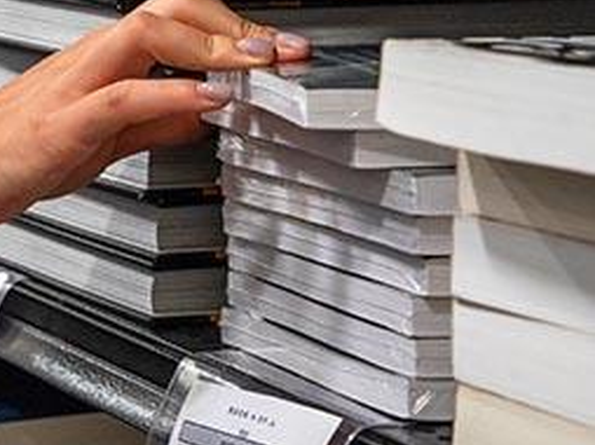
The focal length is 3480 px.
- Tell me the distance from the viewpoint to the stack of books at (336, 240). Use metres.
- 1.48 meters.
